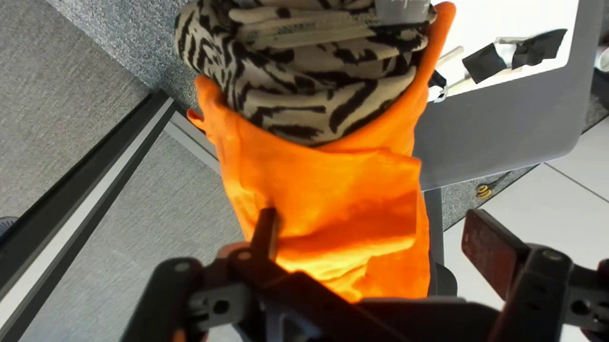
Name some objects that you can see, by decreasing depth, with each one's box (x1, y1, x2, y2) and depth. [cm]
yellow scissors: [476, 172, 511, 199], 169.0 cm
black tape piece: [462, 43, 507, 84], 56.3 cm
black tape piece: [511, 29, 567, 69], 56.0 cm
black tape piece: [428, 70, 447, 88], 54.3 cm
orange cloth: [188, 3, 455, 301], 16.5 cm
zebra print cloth: [175, 0, 436, 146], 15.2 cm

